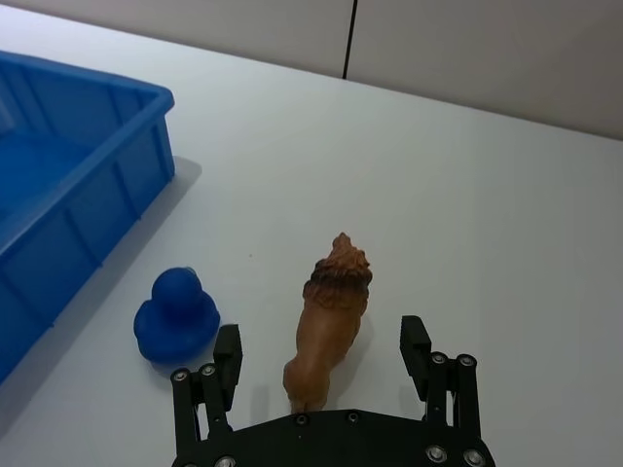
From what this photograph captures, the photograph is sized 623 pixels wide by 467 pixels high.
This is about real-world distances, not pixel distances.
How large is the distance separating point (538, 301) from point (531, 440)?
101 mm

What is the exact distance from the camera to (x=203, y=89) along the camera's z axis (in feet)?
1.390

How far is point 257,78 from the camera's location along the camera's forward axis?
1.461 ft

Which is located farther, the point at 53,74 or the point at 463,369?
the point at 53,74

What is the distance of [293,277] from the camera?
271 mm

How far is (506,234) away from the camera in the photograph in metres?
0.316

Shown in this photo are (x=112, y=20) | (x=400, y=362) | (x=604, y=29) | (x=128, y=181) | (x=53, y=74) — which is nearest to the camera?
(x=400, y=362)

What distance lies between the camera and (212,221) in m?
0.299

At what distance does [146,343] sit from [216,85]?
32.2cm

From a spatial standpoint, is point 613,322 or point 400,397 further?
point 613,322

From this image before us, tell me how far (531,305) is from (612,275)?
85 millimetres

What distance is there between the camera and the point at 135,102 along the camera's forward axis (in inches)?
11.13

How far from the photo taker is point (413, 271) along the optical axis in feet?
0.930

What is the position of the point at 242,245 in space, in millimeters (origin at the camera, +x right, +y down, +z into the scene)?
(-50, 9, 287)

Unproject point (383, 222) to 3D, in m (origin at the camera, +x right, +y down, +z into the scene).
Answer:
(0.060, -0.010, 0.316)

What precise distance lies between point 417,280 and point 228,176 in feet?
0.590

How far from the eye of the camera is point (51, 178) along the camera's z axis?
0.305m

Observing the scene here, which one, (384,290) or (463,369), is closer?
(463,369)

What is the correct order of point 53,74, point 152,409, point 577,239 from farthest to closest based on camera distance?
point 577,239 > point 53,74 > point 152,409

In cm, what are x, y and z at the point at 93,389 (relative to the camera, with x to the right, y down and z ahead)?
(-11.8, 8.5, 20.7)

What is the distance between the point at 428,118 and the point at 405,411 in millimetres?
315

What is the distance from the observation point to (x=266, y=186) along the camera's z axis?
0.332 meters

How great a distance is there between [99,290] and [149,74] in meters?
0.292
